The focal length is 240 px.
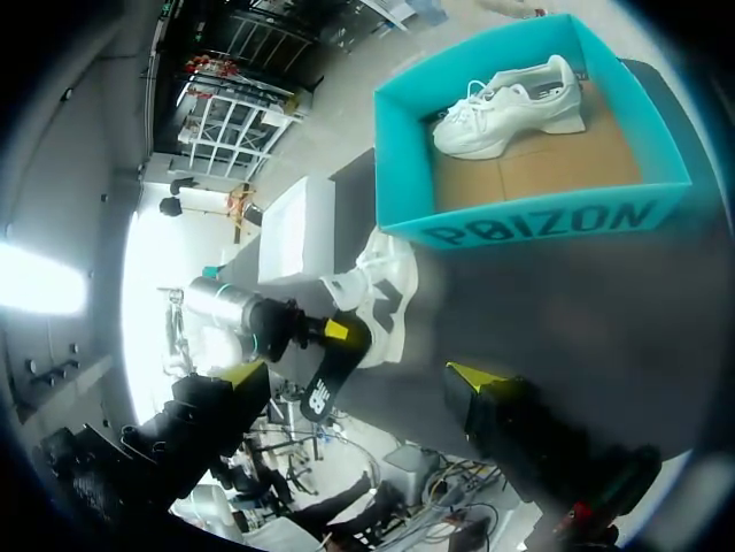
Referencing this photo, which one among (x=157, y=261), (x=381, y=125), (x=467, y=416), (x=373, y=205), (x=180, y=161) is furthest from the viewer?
(x=180, y=161)

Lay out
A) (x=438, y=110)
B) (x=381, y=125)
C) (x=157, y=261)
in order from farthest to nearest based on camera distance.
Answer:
(x=157, y=261), (x=438, y=110), (x=381, y=125)

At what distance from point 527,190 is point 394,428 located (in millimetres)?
538

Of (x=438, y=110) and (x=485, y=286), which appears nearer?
(x=485, y=286)

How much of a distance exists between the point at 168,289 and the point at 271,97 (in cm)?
274.6

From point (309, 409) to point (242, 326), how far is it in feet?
0.702

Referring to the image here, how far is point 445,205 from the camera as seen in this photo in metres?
0.406

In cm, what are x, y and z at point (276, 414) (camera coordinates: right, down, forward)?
(-77.5, 126.9, 190.0)

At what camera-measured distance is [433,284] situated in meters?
0.430

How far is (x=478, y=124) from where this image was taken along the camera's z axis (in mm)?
279

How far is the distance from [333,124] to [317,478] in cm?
404.4

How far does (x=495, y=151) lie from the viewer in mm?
315

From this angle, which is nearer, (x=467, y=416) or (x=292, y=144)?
(x=467, y=416)

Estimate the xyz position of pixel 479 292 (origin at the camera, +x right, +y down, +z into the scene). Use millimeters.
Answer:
(195, 25, 361)

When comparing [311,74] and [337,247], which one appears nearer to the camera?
[337,247]

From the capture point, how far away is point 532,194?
0.287 metres

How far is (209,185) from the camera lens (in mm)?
3978

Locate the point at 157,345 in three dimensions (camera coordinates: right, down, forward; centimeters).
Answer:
(-350.6, 117.9, 300.3)

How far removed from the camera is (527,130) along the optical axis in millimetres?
279

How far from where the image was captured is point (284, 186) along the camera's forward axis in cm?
306.3

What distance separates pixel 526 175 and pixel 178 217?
506.6 centimetres

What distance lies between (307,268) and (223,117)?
426.9 cm

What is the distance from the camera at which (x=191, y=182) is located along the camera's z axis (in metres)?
3.711
